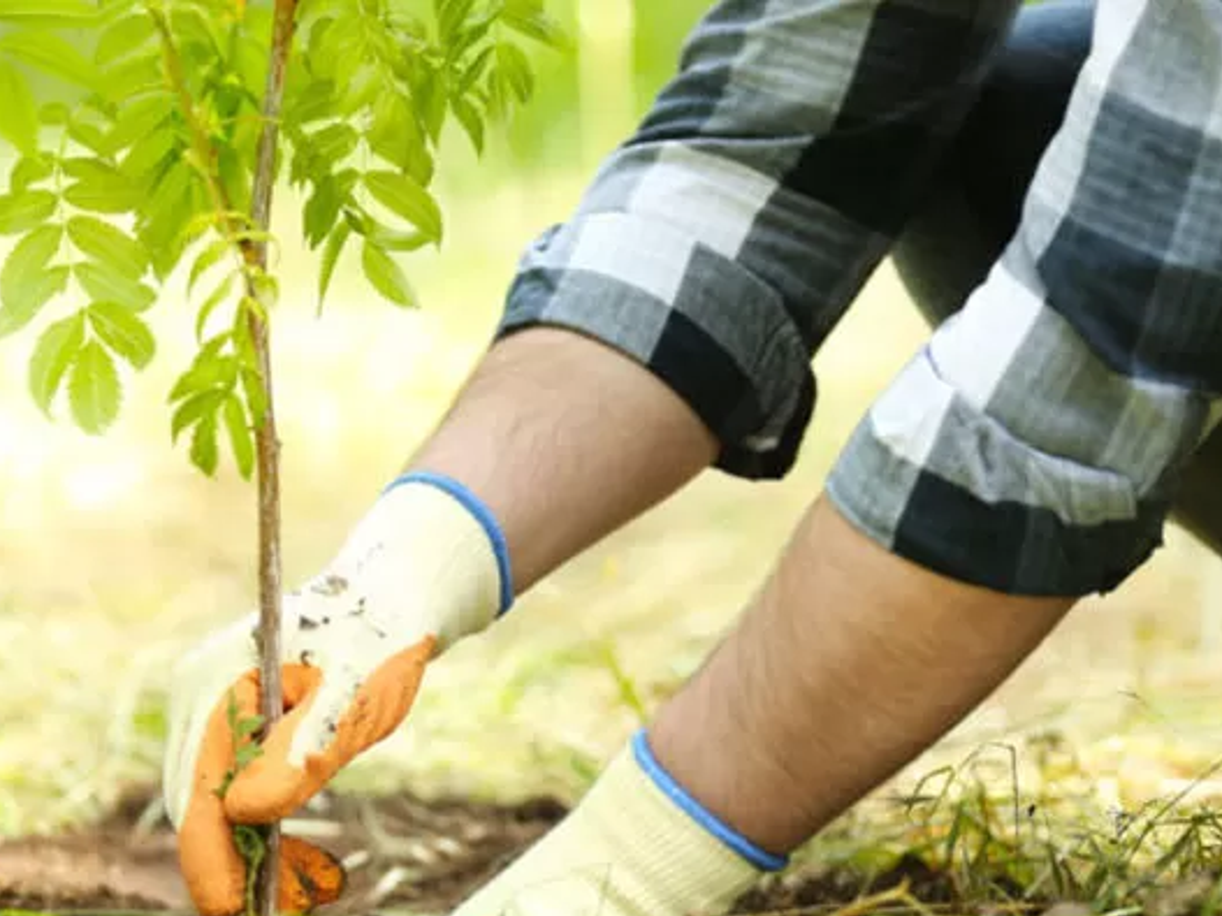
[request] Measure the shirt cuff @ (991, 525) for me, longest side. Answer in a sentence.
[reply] It's 0.13 m long.
